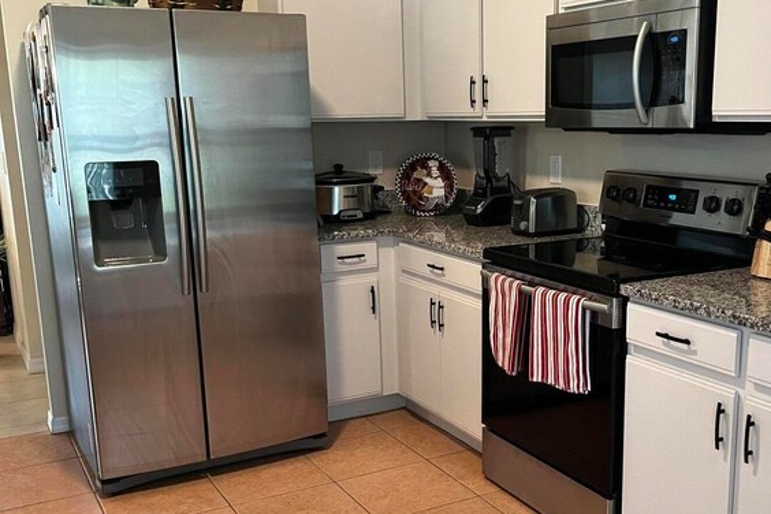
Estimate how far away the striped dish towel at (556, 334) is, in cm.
275.8
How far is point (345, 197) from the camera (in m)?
3.961
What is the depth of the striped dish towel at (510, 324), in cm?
302.1
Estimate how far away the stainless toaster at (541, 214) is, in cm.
350.0
